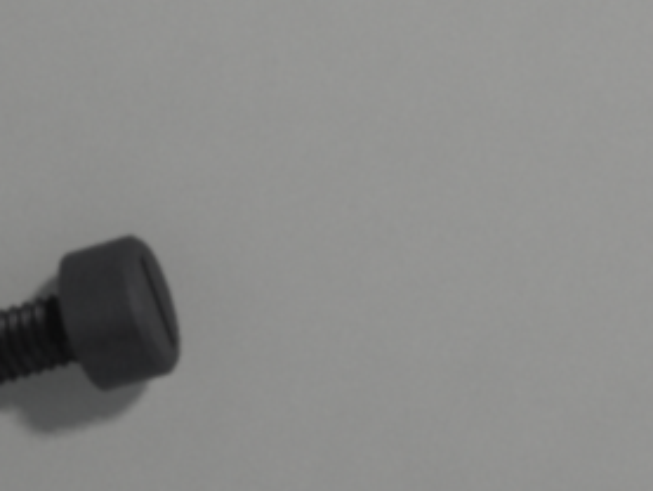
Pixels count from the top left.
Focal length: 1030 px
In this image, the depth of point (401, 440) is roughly 7.1 inches.
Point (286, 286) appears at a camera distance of 6.8 inches.
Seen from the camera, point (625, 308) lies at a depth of 6.8 inches.
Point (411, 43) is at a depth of 6.3 inches.
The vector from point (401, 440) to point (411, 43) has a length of 2.7 inches.
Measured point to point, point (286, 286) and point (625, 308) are 2.2 inches apart.
